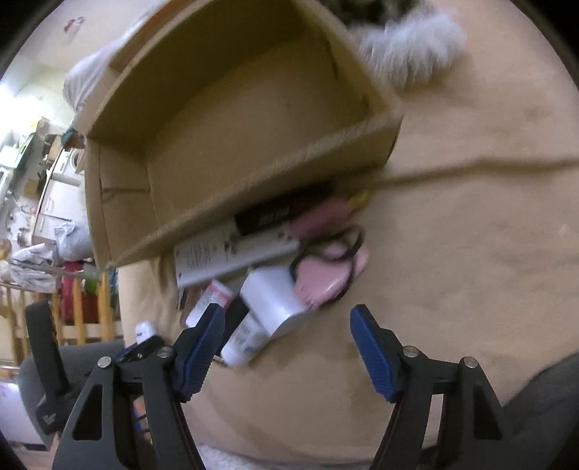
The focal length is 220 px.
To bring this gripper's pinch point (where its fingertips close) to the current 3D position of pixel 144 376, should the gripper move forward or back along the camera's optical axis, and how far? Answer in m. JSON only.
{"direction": "back", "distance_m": 0.073}

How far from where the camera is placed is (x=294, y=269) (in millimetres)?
152

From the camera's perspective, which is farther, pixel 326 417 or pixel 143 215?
pixel 143 215

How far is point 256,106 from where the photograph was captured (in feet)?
0.594

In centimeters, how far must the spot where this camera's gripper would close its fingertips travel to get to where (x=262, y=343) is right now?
4.2

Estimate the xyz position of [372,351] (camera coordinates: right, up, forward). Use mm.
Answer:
(34, -40, 79)

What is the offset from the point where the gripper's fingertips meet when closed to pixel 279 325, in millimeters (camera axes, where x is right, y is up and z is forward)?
(-7, -10, 3)

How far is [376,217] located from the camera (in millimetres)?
146

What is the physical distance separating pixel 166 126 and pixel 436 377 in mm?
330

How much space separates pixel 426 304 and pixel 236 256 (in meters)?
0.139

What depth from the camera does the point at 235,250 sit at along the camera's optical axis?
0.543ft

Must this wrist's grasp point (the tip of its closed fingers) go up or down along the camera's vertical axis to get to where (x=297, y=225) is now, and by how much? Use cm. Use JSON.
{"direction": "up", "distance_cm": 5.3}

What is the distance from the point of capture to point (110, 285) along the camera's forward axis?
3.830 feet

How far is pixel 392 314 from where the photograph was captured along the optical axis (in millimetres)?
131

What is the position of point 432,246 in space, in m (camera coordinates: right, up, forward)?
(0.095, 0.003, 0.126)

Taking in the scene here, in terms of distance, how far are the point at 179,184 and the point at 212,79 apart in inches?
4.94

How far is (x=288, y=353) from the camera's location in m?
0.159

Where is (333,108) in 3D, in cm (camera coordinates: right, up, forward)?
(3.8, 11.9, 15.7)

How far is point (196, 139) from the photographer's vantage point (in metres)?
0.212

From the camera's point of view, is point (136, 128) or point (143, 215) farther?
point (143, 215)

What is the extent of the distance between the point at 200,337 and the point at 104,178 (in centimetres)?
24.9

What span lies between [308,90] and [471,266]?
0.192 meters

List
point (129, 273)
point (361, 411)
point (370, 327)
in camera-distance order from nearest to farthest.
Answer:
point (370, 327), point (361, 411), point (129, 273)

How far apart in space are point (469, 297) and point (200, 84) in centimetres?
29.9

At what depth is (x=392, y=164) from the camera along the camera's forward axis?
145 mm

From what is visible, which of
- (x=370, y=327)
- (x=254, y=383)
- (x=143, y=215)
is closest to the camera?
(x=370, y=327)

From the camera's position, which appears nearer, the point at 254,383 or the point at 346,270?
the point at 346,270
